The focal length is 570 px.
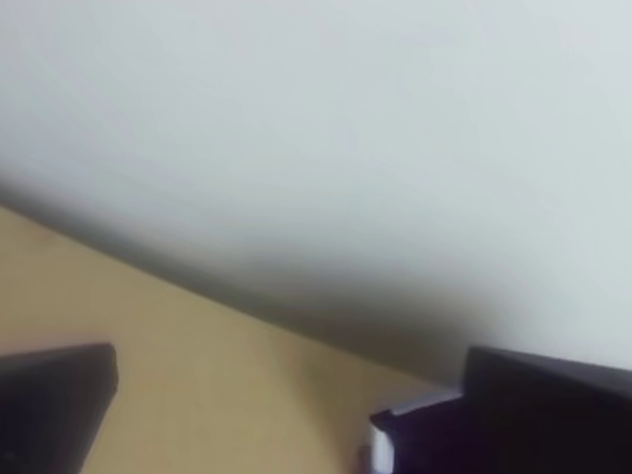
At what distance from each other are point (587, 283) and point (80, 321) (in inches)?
20.35

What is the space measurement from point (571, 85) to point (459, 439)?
0.326m

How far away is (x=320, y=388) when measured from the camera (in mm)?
492

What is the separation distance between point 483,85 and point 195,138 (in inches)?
11.50

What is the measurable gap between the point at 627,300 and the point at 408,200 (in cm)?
28.6

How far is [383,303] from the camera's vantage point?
645 mm

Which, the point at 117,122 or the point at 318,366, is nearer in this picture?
the point at 318,366

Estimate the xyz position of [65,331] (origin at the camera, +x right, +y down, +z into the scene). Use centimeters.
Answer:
(-21.0, 8.2, 44.6)

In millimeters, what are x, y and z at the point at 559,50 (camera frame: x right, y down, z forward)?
(219, -164, 460)

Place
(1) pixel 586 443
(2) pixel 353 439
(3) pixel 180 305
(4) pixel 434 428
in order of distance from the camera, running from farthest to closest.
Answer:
(3) pixel 180 305 → (2) pixel 353 439 → (4) pixel 434 428 → (1) pixel 586 443

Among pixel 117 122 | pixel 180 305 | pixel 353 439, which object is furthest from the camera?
pixel 117 122

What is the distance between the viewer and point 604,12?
432 mm

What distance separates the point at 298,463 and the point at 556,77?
0.398 metres

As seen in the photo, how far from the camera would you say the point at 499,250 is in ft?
1.906

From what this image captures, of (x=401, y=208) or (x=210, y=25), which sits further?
(x=401, y=208)

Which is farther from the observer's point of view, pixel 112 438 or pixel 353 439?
pixel 353 439

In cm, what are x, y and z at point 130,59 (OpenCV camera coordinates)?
(-18.8, -18.0, 54.0)

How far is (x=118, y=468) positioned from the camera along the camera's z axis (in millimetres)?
367

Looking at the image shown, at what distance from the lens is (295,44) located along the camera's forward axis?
0.504 metres

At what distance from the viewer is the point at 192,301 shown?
1.721 feet

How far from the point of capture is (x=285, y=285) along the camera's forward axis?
2.156 feet

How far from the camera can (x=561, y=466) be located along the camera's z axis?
74 millimetres

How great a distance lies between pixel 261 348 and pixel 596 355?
41.2 centimetres
